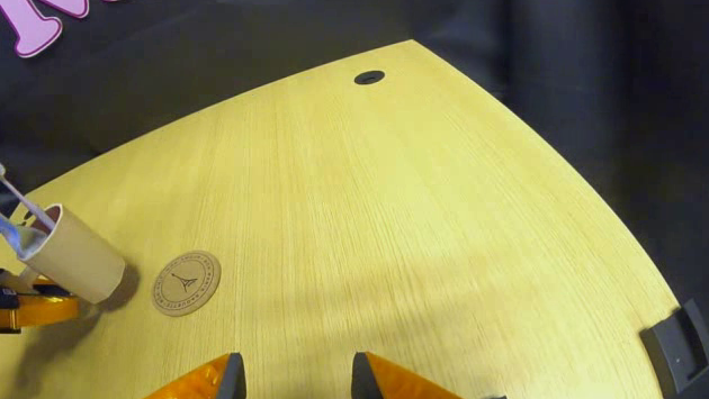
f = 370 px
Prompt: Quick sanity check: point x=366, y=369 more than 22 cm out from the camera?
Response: nope

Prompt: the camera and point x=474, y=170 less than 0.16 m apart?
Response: nope

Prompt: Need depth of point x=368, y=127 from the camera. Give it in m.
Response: Maybe 0.500 m.

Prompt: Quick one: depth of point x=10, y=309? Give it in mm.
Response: Roughly 212 mm.

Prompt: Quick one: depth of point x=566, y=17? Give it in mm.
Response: I'd say 533 mm.

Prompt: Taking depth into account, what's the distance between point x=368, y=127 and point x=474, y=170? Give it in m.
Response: ~0.177 m

